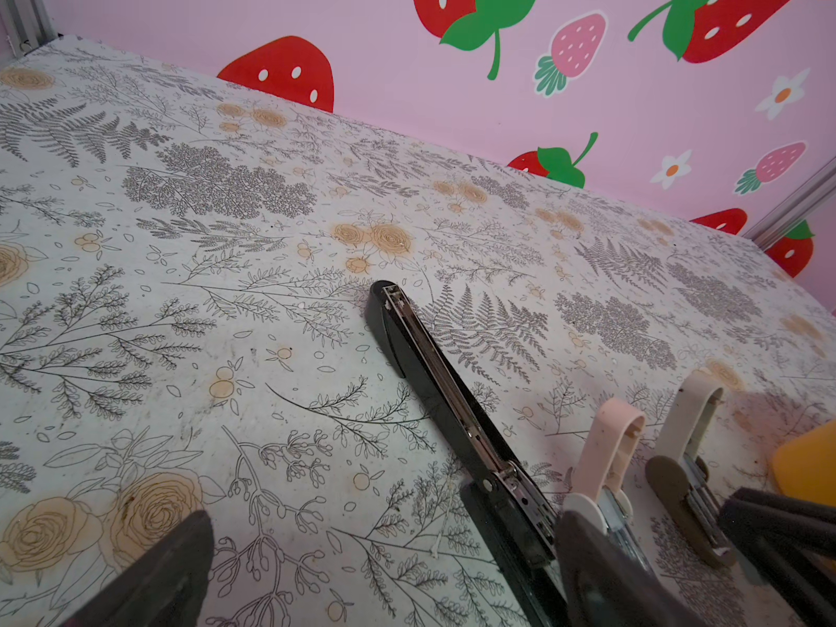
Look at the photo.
Query: If this image is rotated 90 degrees clockwise, would the small pink stapler at [611, 439] end up above or below the gripper?
Result: Below
Query: Of two statements, 'the small beige stapler at [686, 413] is left of the centre' and 'the small beige stapler at [686, 413] is right of the centre', which is false, the second or the first?
Result: The first
Query: Drag the small pink stapler at [611, 439] horizontally toward the nearest side edge of the frame. Which of its sides is at the front, right or left?
Result: Right
